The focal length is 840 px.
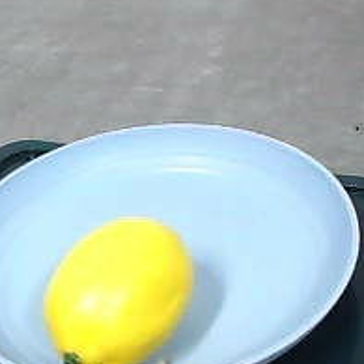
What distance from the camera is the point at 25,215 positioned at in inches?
17.49

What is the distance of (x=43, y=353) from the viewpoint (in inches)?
14.52

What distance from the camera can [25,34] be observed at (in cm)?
66.4

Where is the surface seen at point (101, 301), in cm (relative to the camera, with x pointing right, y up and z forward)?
(-3.3, -4.9, 33.8)

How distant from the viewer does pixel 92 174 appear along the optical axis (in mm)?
469

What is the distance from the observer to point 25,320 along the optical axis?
393 millimetres

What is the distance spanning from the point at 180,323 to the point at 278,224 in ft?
0.256

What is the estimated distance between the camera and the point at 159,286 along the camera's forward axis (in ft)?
1.139

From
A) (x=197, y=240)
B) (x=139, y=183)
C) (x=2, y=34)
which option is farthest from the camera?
(x=2, y=34)

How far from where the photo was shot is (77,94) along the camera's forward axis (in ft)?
1.909

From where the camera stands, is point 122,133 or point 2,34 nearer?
point 122,133

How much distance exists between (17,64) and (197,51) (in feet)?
0.437

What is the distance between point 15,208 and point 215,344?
0.139m

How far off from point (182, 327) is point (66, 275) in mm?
65

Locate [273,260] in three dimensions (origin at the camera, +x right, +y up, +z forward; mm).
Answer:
(44, -38, 407)

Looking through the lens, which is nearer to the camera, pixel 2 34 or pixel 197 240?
pixel 197 240

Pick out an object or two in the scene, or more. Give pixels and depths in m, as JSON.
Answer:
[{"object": "lemon", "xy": [118, 294], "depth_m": 0.339}, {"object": "light-blue plate", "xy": [263, 213], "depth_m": 0.434}]

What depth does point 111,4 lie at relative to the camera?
68.9 centimetres
